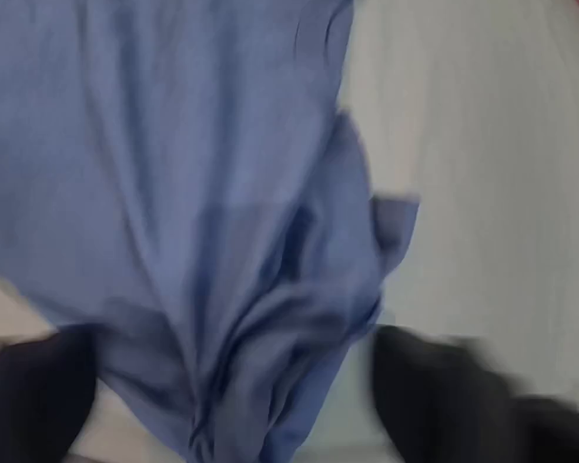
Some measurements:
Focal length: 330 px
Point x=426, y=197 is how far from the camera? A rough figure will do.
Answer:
Point x=426, y=197 lies at roughly 8 inches from the camera.
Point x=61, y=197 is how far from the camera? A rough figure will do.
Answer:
Point x=61, y=197 lies at roughly 8 inches from the camera.
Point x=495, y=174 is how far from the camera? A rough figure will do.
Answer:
Point x=495, y=174 lies at roughly 8 inches from the camera.
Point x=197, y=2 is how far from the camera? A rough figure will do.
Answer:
Point x=197, y=2 lies at roughly 8 inches from the camera.
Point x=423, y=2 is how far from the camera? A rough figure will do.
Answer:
Point x=423, y=2 lies at roughly 9 inches from the camera.
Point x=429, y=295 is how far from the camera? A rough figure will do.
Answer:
Point x=429, y=295 lies at roughly 7 inches from the camera.
